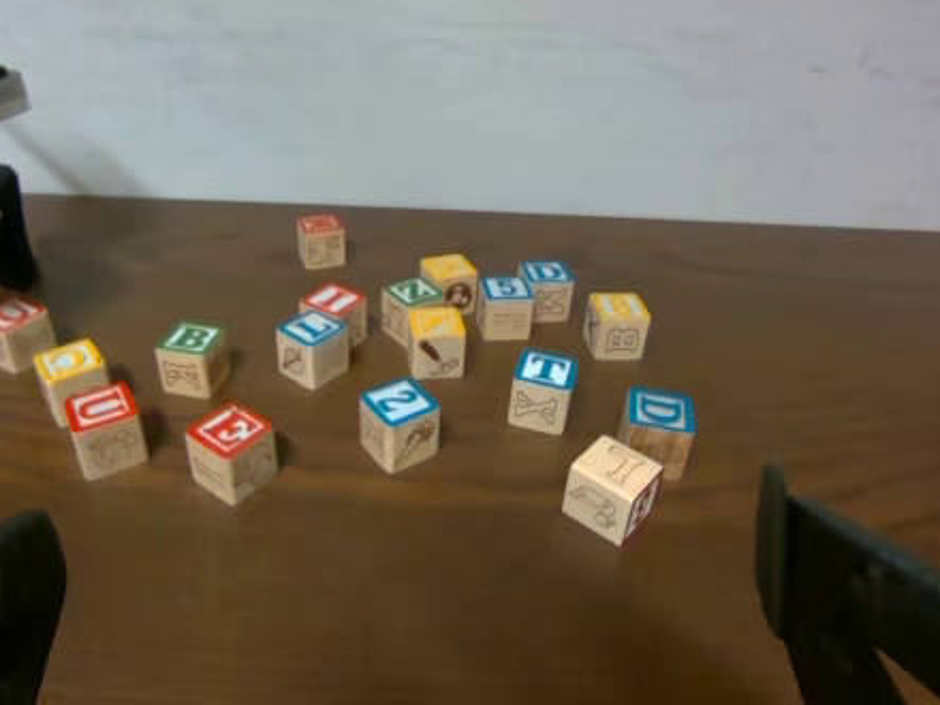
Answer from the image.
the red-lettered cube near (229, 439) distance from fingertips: 23 cm
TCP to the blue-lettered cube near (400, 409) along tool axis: 21 cm
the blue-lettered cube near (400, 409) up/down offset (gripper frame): 11 cm down
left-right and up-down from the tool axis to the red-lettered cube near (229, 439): 8 cm left / 11 cm down
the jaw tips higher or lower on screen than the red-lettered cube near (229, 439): lower
